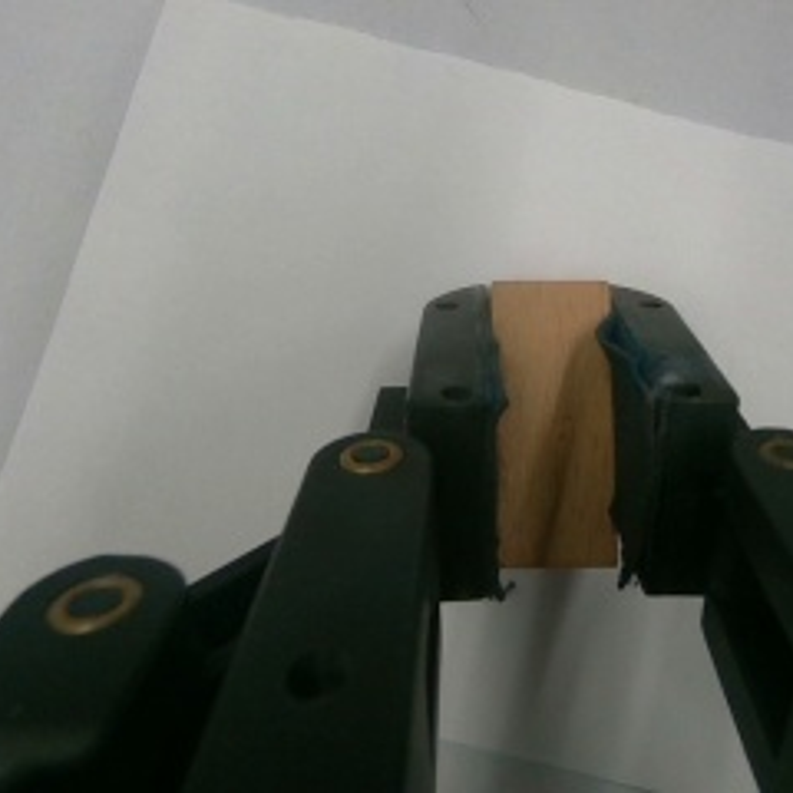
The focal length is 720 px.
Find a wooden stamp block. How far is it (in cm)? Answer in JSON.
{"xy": [553, 421], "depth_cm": 9.8}
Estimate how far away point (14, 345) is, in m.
0.109
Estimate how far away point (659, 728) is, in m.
0.105
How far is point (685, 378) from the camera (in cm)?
8.4
